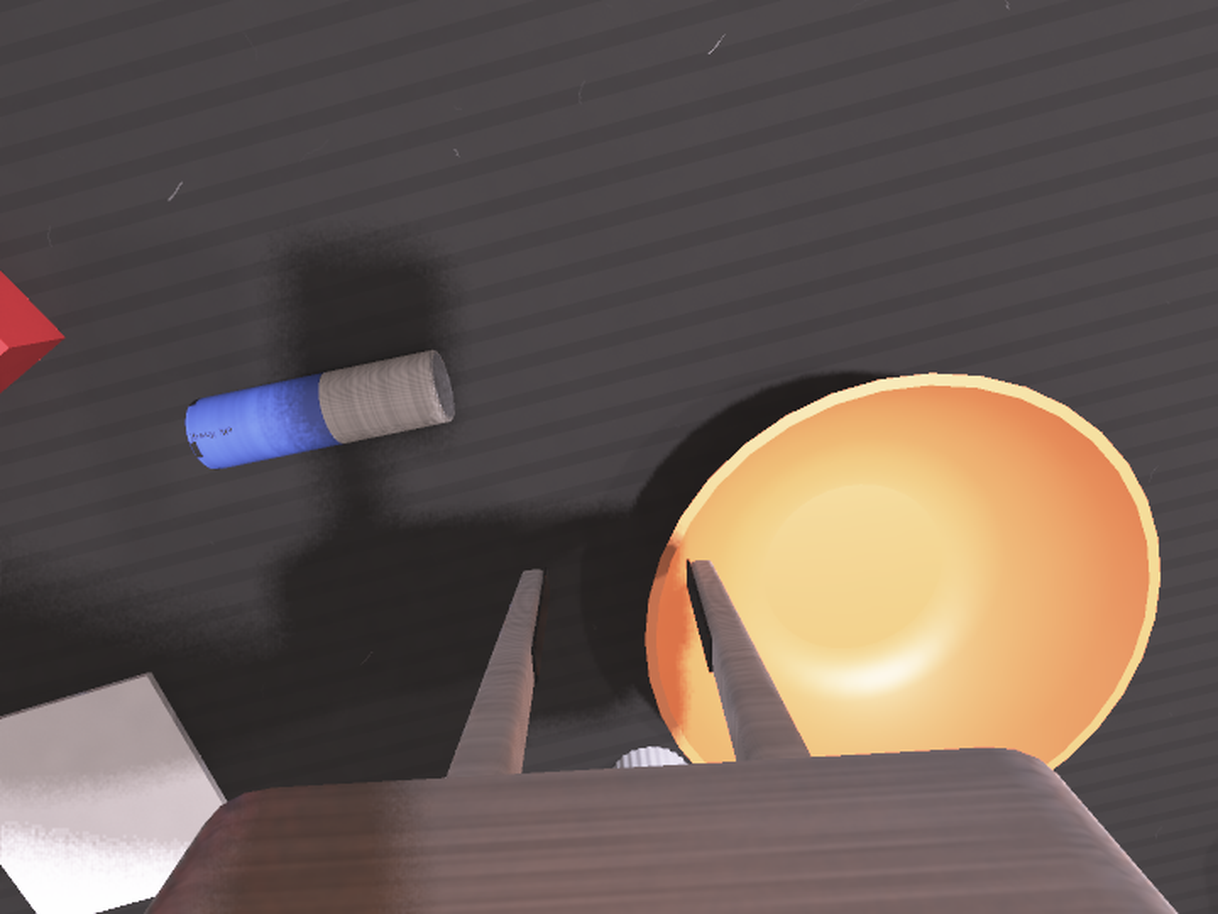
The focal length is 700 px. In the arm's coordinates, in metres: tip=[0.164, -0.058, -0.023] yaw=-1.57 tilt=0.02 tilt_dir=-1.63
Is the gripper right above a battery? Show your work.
Battery: at (320, 410)
Going straight down, the gripper lands at: (609, 498)
Error right in the image ≈ -0.078 m
Error up in the image ≈ 0.039 m
Image right, in the arm's axes = (cos(yaw), sin(yaw)) = (cos(-1.57), sin(-1.57)) = (0.001, -1.000)
Image up, in the arm's axes = (-sin(yaw), cos(yaw)) = (1.000, 0.001)
Move = error right · image right + error up · image up = -0.078 · (0.001, -1.000) + 0.039 · (1.000, 0.001) = (0.039, 0.078) m
Target = tip + move = (0.164, -0.058) + (0.039, 0.078) = (0.203, 0.020) m
Distance to move = √(0.039² + 0.078²) = 0.087 m
Lined up (within 0.02 m)? 0.087 ≥ 0.02, so no
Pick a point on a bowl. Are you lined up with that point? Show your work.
Bowl: at (917, 574)
Going straight down, the gripper lands at: (609, 498)
Error right in the image ≈ 0.101 m
Error up in the image ≈ -0.032 m
Image right, in the arm's axes = (cos(yaw), sin(yaw)) = (cos(-1.57), sin(-1.57)) = (0.001, -1.000)
Image up, in the arm's axes = (-sin(yaw), cos(yaw)) = (1.000, 0.001)
Move = error right · image right + error up · image up = 0.101 · (0.001, -1.000) + (-0.032) · (1.000, 0.001) = (-0.032, -0.101) m
Target = tip + move = (0.164, -0.058) + (-0.032, -0.101) = (0.132, -0.159) m
Distance to move = √((-0.032)² + (-0.101)²) = 0.106 m
Lined up (within 0.02 m)? 0.106 ≥ 0.02, so no
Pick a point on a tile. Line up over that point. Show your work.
Tile: at (98, 798)
Going straight down, the gripper lands at: (609, 498)
Error right in the image ≈ -0.187 m
Error up in the image ≈ -0.099 m
Image right, in the arm's axes = (cos(yaw), sin(yaw)) = (cos(-1.57), sin(-1.57)) = (0.001, -1.000)
Image up, in the arm's axes = (-sin(yaw), cos(yaw)) = (1.000, 0.001)
Move = error right · image right + error up · image up = -0.187 · (0.001, -1.000) + (-0.099) · (1.000, 0.001) = (-0.099, 0.187) m
Target = tip + move = (0.164, -0.058) + (-0.099, 0.187) = (0.065, 0.129) m
Distance to move = √((-0.099)² + 0.187²) = 0.212 m
Lined up before the move (within 0.02 m)? 0.212 ≥ 0.02, so no
